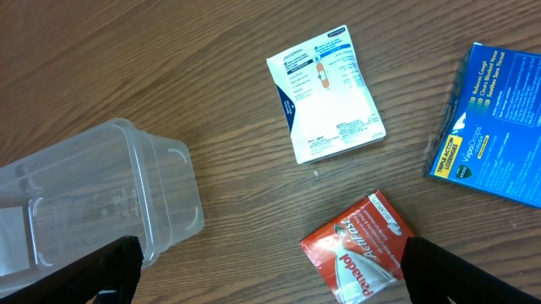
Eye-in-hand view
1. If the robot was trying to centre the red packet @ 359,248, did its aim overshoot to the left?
yes
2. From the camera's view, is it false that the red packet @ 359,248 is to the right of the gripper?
no
